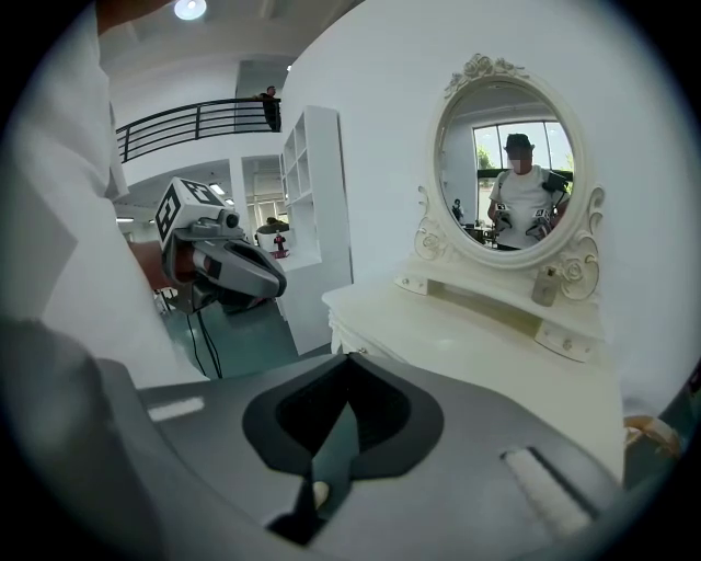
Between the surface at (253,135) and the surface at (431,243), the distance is 354 centimetres.
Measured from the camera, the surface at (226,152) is 204 centimetres away.
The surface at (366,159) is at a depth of 90 centimetres.
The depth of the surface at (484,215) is 48 centimetres.
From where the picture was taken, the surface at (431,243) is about 67 centimetres away.
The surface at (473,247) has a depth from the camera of 52 centimetres.
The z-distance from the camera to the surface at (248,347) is 150 centimetres.
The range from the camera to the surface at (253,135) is 217 centimetres.
